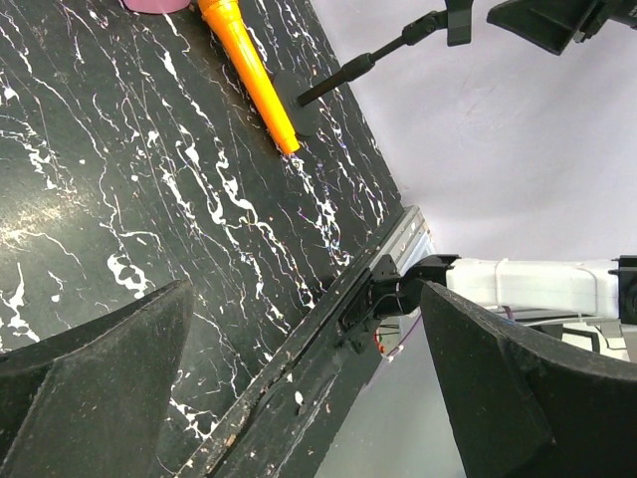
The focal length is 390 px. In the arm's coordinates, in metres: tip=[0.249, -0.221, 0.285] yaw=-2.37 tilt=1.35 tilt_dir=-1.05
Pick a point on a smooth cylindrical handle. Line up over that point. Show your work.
Smooth cylindrical handle: pixel (244, 54)
Spot straight below the gripper: (66, 342)
Offset right in the picture ≈ 0.118 m
Offset up in the picture ≈ 0.371 m
Picture right, in the arm's axes = (cos(yaw), sin(yaw)) = (cos(-2.37), sin(-2.37)) = (-0.717, -0.697)
Picture up, in the arm's axes = (-sin(yaw), cos(yaw)) = (0.697, -0.717)
Move = offset right · picture right + offset up · picture up = 0.118 · (-0.717, -0.697) + 0.371 · (0.697, -0.717) = (0.174, -0.348) m
Goal = tip + move = (0.249, -0.221) + (0.174, -0.348) = (0.423, -0.569) m
Length of the move = √(0.174² + (-0.348)²) = 0.389 m
Lined up before moving (within 0.02 m)? 0.389 ≥ 0.02, so no
